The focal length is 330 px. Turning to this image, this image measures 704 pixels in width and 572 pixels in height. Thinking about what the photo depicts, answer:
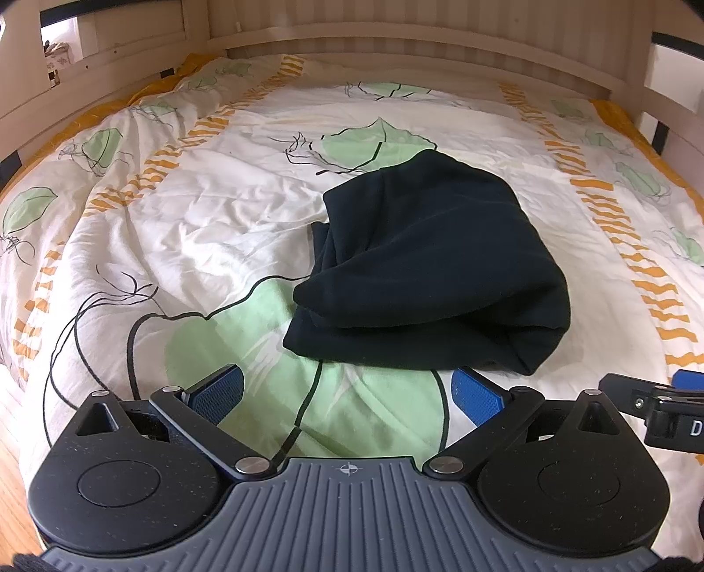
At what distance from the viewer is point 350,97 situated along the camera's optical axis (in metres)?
0.779

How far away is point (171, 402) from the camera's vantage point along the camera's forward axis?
84 mm

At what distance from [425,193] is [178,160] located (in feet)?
1.576

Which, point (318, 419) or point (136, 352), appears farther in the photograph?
point (318, 419)

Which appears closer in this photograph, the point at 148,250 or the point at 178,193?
the point at 148,250

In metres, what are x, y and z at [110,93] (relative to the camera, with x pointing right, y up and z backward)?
(-0.753, 0.637, -0.670)

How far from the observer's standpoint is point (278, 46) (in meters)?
1.036

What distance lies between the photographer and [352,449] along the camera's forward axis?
193mm

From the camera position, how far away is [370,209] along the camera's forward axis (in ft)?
0.950

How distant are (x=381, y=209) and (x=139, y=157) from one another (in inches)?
22.53

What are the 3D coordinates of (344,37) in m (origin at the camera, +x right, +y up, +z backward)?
(-0.019, 1.006, -0.985)

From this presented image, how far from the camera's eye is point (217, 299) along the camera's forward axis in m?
0.284

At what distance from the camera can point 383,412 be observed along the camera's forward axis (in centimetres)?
20.9

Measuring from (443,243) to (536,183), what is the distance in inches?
14.26

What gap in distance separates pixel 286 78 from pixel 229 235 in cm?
96.0

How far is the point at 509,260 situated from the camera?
197 millimetres
